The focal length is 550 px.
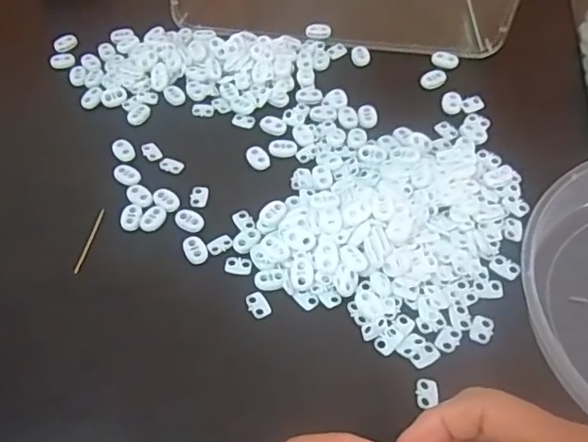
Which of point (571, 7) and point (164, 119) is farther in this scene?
point (571, 7)

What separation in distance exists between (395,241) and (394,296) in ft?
0.125

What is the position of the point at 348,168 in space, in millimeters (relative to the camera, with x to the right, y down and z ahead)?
(40, -39, 441)

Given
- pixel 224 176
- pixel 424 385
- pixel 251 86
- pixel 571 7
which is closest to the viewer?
pixel 424 385

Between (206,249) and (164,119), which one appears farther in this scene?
(164,119)

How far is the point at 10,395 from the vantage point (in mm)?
333

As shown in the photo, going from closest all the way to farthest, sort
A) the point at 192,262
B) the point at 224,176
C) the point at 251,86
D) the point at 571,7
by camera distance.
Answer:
the point at 192,262
the point at 224,176
the point at 251,86
the point at 571,7

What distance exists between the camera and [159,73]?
0.496 meters

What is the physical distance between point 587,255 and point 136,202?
31.7 centimetres

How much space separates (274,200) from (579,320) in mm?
213

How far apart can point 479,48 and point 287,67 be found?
174 mm

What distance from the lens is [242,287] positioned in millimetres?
380

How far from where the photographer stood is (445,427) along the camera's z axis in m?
0.252

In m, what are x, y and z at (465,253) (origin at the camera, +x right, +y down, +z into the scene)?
(0.115, 0.024, 0.396)

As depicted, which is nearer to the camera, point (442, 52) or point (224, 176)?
point (224, 176)

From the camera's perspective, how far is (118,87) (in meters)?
0.486

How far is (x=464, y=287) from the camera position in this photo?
15.14 inches

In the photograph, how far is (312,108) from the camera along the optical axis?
0.481m

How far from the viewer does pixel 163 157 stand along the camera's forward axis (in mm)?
444

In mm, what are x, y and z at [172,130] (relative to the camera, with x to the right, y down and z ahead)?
(-104, -76, 466)

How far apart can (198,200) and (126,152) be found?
0.079 meters

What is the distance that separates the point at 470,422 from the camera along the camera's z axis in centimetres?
24.8

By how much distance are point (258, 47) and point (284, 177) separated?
14.1 cm
